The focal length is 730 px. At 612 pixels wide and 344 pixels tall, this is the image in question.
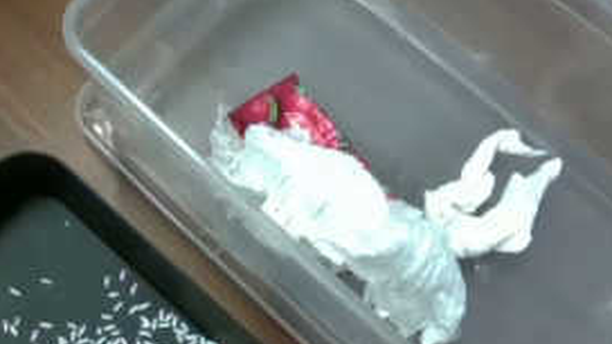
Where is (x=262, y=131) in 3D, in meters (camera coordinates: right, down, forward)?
(-0.023, -0.020, 0.368)

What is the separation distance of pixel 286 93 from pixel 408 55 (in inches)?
3.49

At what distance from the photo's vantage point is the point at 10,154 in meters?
0.390

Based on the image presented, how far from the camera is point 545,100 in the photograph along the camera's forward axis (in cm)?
43.1

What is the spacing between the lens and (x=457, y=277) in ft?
1.173

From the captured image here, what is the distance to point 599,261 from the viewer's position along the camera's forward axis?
421 millimetres

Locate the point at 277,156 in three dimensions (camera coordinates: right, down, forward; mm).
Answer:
(-15, -7, 357)

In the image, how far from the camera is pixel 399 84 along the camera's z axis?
0.445 m

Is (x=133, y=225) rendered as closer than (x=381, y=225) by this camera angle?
No

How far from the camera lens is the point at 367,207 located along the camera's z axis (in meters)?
0.343

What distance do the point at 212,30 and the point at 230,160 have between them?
4.35 inches

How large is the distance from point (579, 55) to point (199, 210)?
203 mm

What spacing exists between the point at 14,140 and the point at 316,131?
0.167 m

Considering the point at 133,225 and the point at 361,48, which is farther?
the point at 361,48

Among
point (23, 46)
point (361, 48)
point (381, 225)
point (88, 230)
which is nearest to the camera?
point (381, 225)

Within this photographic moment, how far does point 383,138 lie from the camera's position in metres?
0.430

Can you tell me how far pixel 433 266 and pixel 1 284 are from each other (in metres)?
0.217

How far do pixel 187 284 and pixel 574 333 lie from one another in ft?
0.674

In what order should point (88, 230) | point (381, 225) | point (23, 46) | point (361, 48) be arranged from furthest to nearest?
point (361, 48), point (23, 46), point (88, 230), point (381, 225)

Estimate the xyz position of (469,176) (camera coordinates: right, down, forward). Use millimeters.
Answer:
(84, 3, 402)

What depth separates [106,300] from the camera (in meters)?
0.366

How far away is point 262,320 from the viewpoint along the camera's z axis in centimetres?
37.8
